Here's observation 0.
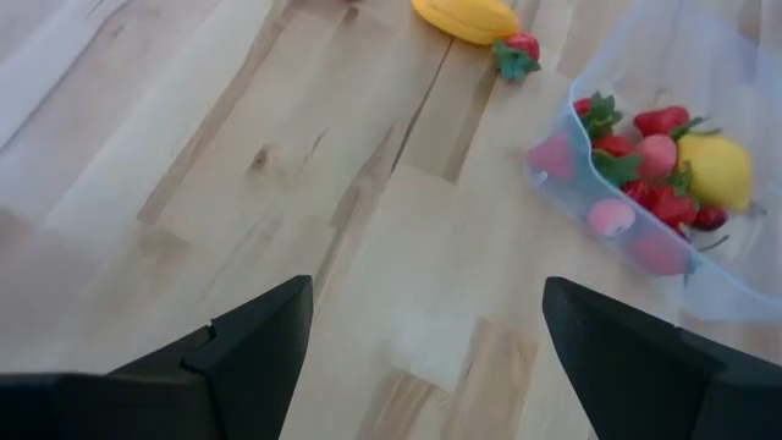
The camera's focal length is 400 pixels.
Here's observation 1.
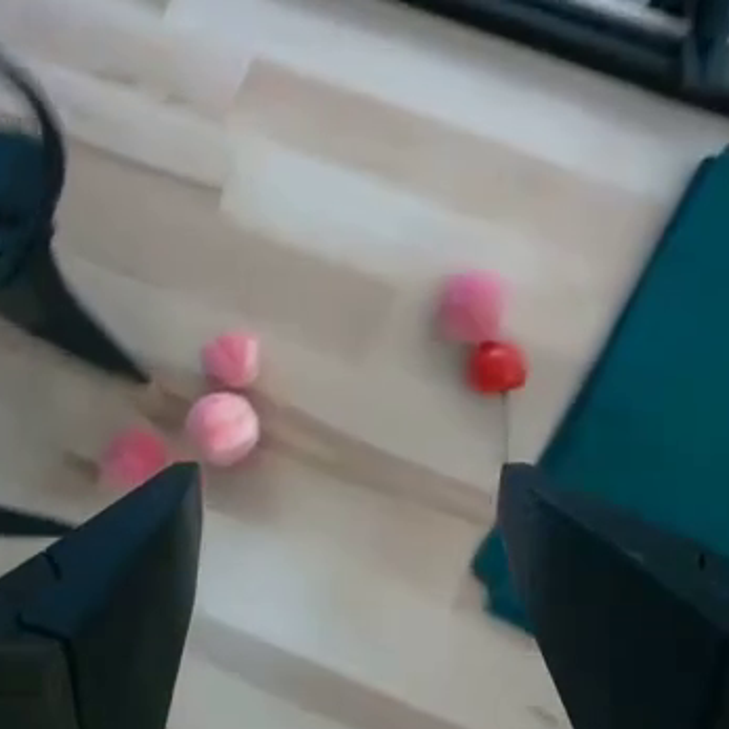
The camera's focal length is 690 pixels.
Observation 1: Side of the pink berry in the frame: left.
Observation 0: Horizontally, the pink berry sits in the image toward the right.
